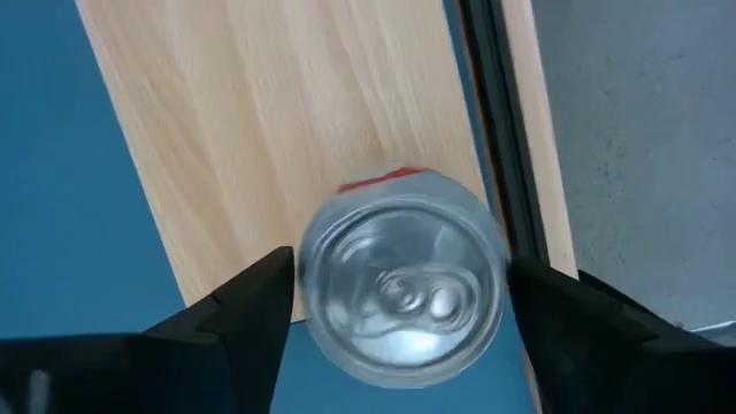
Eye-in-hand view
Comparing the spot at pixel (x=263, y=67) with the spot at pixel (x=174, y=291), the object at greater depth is the spot at pixel (x=174, y=291).
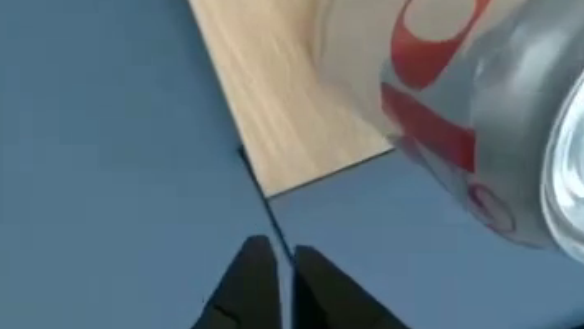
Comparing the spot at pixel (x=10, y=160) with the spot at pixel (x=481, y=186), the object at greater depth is the spot at pixel (x=10, y=160).
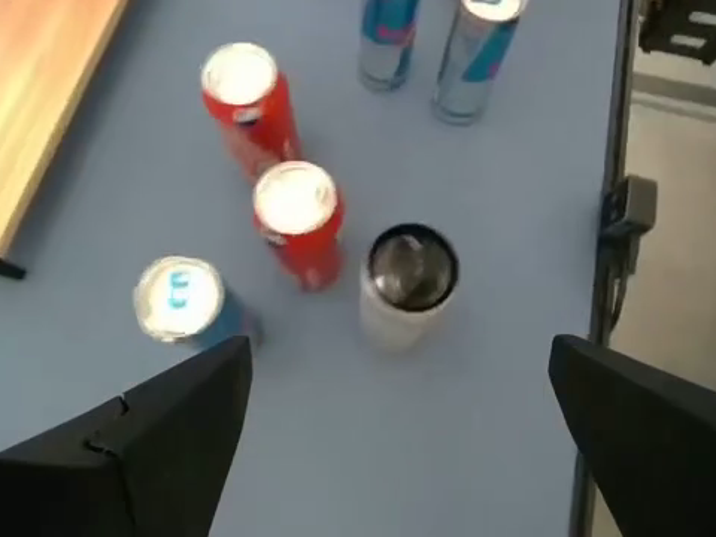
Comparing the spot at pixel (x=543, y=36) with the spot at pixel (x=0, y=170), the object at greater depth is the spot at pixel (x=543, y=36).
